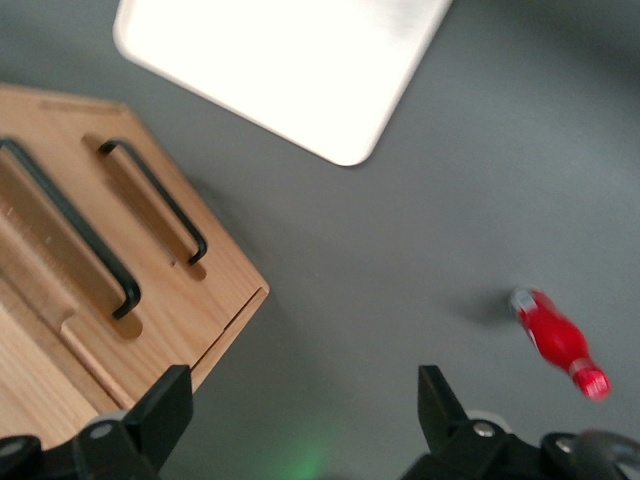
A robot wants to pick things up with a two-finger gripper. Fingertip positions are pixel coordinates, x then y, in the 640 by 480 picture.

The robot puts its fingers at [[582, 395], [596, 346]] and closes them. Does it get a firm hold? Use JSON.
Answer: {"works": true}

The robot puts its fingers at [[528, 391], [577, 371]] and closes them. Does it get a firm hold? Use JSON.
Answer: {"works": false, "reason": "finger_hits_object"}

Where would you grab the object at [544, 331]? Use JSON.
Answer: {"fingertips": [[556, 379], [605, 358]]}

